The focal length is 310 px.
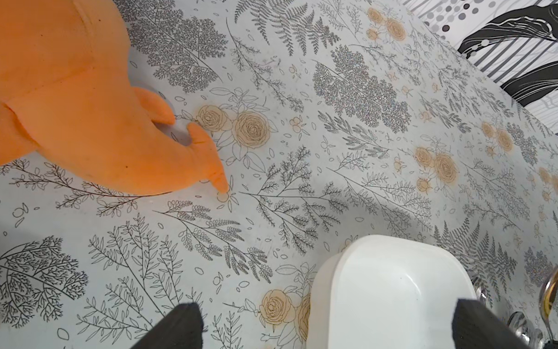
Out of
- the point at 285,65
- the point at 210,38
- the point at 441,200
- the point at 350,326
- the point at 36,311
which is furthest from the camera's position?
the point at 441,200

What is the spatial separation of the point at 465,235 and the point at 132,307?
0.383 meters

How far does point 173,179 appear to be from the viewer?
264mm

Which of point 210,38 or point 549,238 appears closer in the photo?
point 210,38

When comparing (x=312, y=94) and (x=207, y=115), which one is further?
(x=312, y=94)

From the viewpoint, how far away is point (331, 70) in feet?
1.276

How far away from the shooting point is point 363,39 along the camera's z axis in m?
0.425

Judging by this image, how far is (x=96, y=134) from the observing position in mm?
227

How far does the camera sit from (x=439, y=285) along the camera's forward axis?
321 mm

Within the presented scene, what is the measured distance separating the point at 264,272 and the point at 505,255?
0.352 m

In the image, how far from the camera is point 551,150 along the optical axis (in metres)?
0.526

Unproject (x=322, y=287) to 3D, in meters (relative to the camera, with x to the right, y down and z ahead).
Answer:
(0.040, 0.089, 0.275)

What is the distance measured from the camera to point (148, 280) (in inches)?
10.66

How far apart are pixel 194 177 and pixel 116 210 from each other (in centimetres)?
6.2

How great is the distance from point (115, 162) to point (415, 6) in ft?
1.627

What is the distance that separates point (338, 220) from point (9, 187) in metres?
0.274

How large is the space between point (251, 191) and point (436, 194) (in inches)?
9.91

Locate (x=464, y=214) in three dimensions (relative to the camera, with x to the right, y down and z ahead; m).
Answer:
(0.257, 0.052, 0.405)

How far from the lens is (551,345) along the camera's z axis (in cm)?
26.4

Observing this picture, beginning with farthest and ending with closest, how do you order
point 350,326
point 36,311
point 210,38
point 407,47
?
point 407,47, point 210,38, point 350,326, point 36,311

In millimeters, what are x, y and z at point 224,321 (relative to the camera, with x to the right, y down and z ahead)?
(-41, 112, 281)

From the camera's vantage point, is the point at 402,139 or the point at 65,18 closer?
the point at 65,18

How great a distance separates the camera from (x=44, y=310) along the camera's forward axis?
0.248 metres
